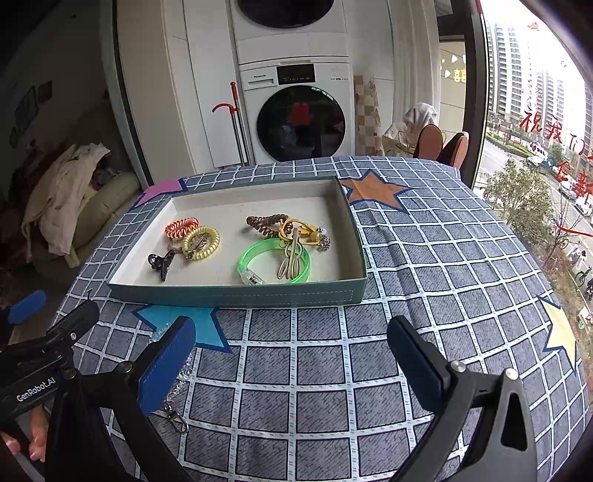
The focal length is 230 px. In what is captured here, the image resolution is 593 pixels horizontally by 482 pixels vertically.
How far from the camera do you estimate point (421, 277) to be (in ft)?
0.704

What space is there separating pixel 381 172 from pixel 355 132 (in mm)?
986

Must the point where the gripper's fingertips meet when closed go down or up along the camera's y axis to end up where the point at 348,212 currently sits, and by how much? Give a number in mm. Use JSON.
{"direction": "up", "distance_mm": 86}

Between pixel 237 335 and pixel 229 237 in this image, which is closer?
pixel 237 335

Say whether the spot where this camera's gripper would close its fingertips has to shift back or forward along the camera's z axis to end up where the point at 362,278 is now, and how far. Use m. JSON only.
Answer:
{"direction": "forward", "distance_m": 0.051}

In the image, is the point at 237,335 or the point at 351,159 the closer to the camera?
the point at 237,335

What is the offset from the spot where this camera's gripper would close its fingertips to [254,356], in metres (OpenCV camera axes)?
(-0.031, 0.050, 0.047)

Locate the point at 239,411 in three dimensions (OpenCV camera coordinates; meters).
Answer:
(-0.039, 0.120, 0.140)

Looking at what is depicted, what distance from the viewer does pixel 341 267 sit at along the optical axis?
238 mm

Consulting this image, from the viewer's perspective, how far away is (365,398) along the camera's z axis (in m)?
0.138

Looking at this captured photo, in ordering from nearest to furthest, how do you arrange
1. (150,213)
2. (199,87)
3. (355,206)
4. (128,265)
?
(128,265) < (355,206) < (150,213) < (199,87)

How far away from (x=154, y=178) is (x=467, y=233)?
1282 millimetres

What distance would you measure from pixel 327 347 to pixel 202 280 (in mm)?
154

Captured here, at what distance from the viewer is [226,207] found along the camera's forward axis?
0.359m

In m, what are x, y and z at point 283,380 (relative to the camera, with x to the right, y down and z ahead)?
(-0.005, 0.099, 0.158)

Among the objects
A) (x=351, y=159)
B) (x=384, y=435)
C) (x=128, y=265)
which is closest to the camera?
(x=384, y=435)

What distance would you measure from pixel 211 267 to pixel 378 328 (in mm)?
192

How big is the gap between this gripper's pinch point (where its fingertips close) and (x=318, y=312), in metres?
0.080

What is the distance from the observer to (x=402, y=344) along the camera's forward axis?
0.086 m

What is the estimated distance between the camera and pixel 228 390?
15.4cm

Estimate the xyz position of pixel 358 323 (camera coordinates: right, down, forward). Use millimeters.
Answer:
(60, 62, 189)

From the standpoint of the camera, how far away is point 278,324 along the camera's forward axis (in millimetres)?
198

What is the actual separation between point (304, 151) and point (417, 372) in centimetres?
131.8

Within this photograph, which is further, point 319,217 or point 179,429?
point 319,217

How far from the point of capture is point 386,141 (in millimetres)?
876

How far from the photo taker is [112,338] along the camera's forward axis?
0.624 ft

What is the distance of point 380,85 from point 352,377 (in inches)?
59.81
